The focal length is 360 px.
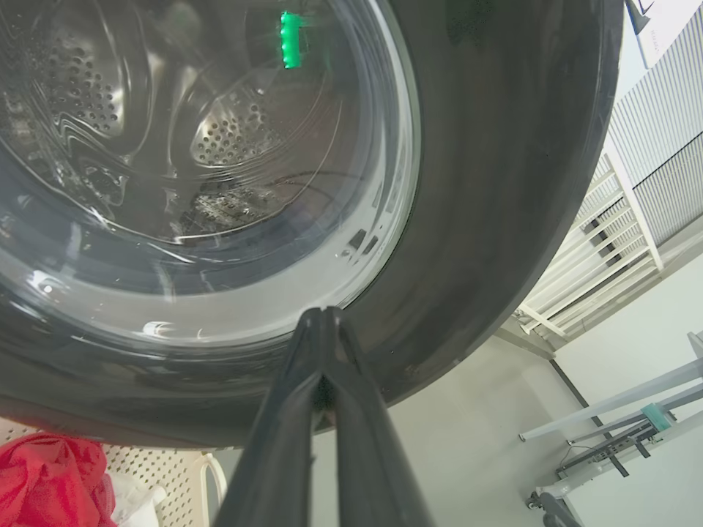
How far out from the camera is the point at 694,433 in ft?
3.411

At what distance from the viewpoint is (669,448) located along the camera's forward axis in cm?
107.1

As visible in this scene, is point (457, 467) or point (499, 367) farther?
point (499, 367)

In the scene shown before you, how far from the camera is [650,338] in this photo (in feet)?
6.731

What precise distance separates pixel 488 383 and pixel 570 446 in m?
0.525

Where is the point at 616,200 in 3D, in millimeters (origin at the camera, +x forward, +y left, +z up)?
(1888, -1375, 328)

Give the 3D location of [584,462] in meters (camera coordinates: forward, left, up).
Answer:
(1.222, -0.819, -0.700)

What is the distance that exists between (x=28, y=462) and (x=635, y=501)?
5.071ft

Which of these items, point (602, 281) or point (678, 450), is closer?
point (678, 450)

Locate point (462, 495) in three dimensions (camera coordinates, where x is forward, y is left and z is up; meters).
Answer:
(1.000, -0.323, -0.674)

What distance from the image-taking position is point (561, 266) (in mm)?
2129

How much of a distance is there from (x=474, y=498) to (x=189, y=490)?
2.949 feet

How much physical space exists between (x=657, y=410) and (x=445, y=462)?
2.593 feet

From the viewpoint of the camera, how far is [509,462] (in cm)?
128.3

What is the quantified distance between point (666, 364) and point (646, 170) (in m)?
1.065

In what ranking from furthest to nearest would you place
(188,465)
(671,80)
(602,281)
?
(602,281) > (671,80) > (188,465)

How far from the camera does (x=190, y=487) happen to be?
458mm

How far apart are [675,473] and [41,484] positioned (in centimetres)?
153.9

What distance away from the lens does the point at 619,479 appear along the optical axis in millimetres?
1131

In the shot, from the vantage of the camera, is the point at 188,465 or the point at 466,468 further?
the point at 466,468

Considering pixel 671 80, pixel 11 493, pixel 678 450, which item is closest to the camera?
pixel 11 493

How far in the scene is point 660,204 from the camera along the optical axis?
205.5 centimetres

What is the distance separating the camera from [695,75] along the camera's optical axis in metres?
1.550
